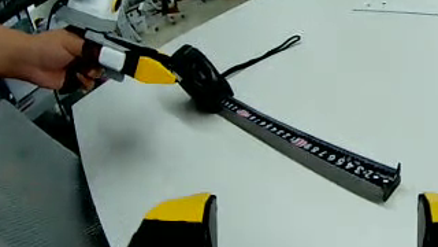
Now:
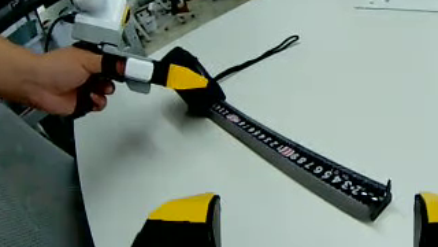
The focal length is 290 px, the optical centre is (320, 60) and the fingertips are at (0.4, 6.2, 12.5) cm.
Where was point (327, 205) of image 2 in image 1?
[339, 188]
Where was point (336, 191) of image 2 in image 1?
[349, 175]
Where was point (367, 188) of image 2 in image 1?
[378, 172]
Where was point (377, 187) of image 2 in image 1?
[388, 171]
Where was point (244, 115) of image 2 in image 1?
[254, 110]
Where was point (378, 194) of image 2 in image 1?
[389, 176]
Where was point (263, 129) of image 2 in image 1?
[274, 123]
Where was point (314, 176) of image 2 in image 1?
[328, 163]
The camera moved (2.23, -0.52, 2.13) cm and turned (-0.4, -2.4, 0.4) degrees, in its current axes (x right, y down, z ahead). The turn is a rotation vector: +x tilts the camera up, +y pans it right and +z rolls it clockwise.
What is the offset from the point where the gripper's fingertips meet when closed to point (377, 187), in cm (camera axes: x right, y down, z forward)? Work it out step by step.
Match in image 1: (388, 171)
Lens distortion: significant, but it mostly cancels in the depth
With the camera's turn undone = (388, 171) rotated by (0.4, 2.4, -0.4) degrees = (402, 169)
Disparity in x = 402 - 377 = 25 px
Pixels from centre = 402 - 320 = 82 px
Depth = (focal length * move right - pixels from centre * move ahead) / disparity = (290 * 2.23 - 82 * 2.13) / 25 = (646.7 - 174.66) / 25 = 472.04 / 25 = 18.9 cm
Right of the camera ≈ 4.1 cm
Down from the camera ≈ 9.1 cm
Offset = (right, down, depth) - fingertips = (4.1, 9.1, 18.9) - (0.4, 6.2, 12.5) = (3.7, 2.9, 6.4) cm
Between the fingers? no
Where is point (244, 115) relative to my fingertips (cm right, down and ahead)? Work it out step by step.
Match in image 1: (254, 110)
Lens distortion: small
With the camera's turn undone = (254, 110) rotated by (0.4, 2.4, -0.4) degrees = (267, 108)
Disparity in x = 267 - 244 = 23 px
Pixels from centre = 267 - 320 = -53 px
Depth = (focal length * move right - pixels from centre * move ahead) / disparity = (290 * 2.23 - (-53) * 2.13) / 23 = (646.7 - (-112.89)) / 23 = 759.59 / 23 = 33.0 cm
Right of the camera ≈ -9.0 cm
Down from the camera ≈ 6.6 cm
Offset = (right, down, depth) - fingertips = (-9.0, 6.6, 33.0) - (0.4, 6.2, 12.5) = (-9.4, 0.4, 20.5) cm
Between the fingers? no
